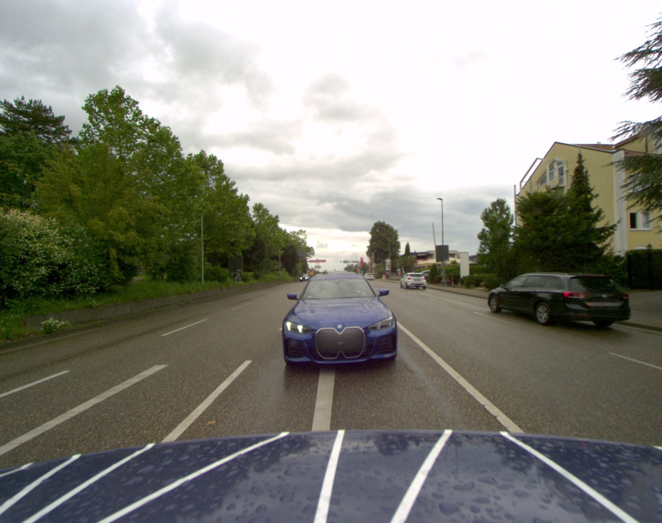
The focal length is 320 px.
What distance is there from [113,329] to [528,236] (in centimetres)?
1879

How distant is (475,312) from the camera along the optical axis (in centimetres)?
1230

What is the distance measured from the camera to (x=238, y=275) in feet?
105

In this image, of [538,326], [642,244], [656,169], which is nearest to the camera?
[538,326]

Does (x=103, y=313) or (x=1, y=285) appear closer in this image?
(x=1, y=285)

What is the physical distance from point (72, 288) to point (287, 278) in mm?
44605

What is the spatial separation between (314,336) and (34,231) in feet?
34.6

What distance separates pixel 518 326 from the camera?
894 cm

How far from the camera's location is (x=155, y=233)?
14166 mm

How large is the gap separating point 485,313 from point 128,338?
11.9 m

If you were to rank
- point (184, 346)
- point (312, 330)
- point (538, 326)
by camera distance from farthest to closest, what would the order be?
point (538, 326) > point (184, 346) > point (312, 330)

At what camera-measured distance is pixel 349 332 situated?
456 centimetres

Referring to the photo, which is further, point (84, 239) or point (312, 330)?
point (84, 239)

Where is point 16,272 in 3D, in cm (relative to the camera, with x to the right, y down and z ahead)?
(-935, 34, 983)

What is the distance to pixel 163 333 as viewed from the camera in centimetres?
992

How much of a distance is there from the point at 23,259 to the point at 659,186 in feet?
64.1

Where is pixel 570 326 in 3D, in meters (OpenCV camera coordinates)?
(5.79, 1.57, 7.36)

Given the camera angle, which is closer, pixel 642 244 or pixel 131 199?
pixel 131 199

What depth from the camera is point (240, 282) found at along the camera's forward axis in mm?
28757

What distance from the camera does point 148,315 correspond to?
14066 mm

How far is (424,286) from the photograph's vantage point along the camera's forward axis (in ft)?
85.6

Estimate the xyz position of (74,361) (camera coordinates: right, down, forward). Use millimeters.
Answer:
(-5395, 2115, 6848)

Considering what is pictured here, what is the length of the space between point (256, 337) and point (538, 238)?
15.8 metres
